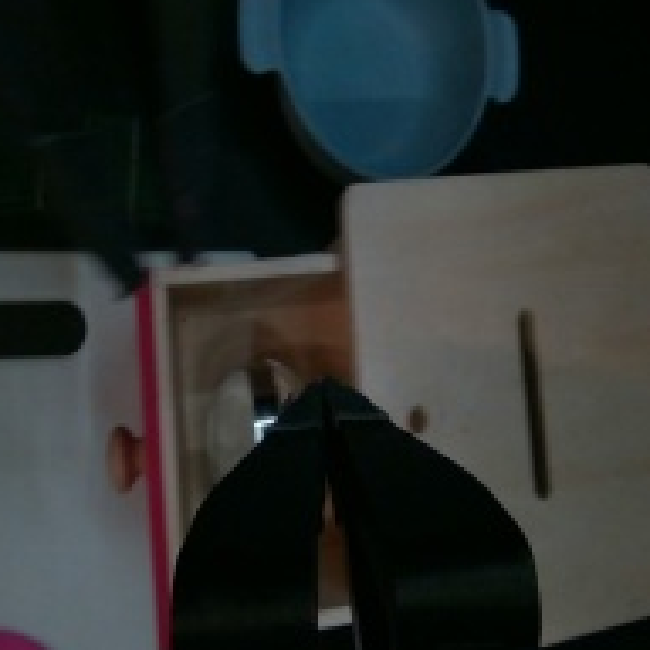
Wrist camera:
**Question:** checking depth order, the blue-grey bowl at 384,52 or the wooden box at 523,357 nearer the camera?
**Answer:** The nearer one is the wooden box.

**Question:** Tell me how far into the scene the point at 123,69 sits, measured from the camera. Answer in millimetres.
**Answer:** It's 305 mm away.

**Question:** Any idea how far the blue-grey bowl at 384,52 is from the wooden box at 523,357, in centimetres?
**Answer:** Roughly 18.3 cm in a straight line.

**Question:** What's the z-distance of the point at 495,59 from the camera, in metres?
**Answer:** I'd say 0.315 m.

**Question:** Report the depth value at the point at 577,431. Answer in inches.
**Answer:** Estimated at 9.2 in.

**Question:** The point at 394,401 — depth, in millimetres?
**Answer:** Estimated at 213 mm.

